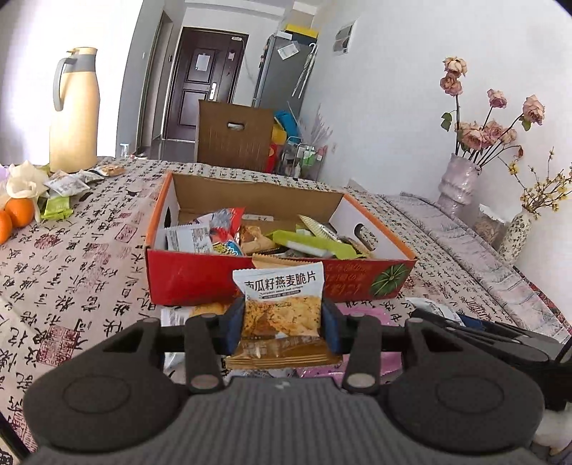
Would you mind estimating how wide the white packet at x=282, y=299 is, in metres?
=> 0.038m
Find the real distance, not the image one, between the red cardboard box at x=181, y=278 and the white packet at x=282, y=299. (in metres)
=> 0.146m
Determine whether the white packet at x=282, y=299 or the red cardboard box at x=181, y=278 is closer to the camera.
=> the white packet
